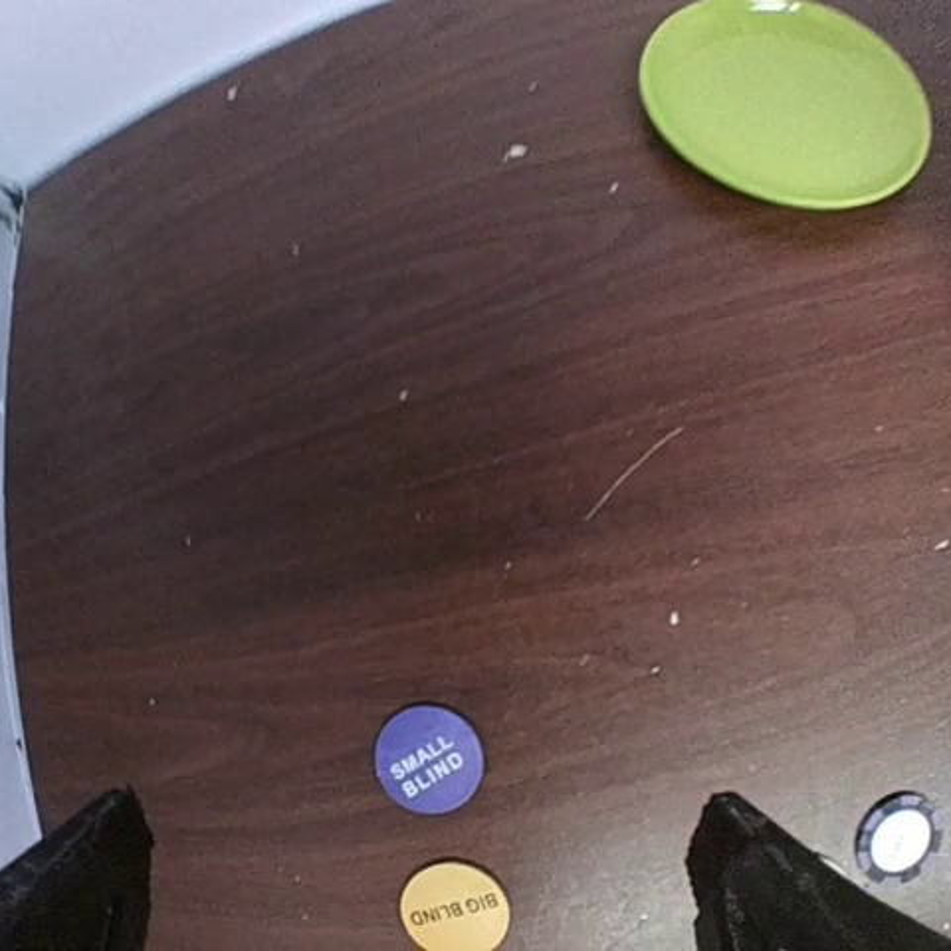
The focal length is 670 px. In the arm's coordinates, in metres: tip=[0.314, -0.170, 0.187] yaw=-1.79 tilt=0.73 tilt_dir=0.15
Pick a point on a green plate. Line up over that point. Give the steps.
Green plate: at (781, 98)
Where the gripper would land: (554, 728)
Gap right in the image ≈ 0.143 m
Gap up in the image ≈ 0.289 m
Image right, in the arm's axes = (cos(yaw), sin(yaw)) = (cos(-1.79), sin(-1.79)) = (-0.217, -0.976)
Image up, in the arm's axes = (-sin(yaw), cos(yaw)) = (0.976, -0.217)
Move = gap right × image right + gap up × image up = 0.143 × (-0.217, -0.976) + 0.289 × (0.976, -0.217) = (0.251, -0.202) m
Goal = tip + move = (0.314, -0.170) + (0.251, -0.202) = (0.565, -0.372) m
Distance to move = √(0.251² + (-0.202)²) = 0.322 m
Lined up to begin with (within 0.02 m)? 0.322 ≥ 0.02, so no
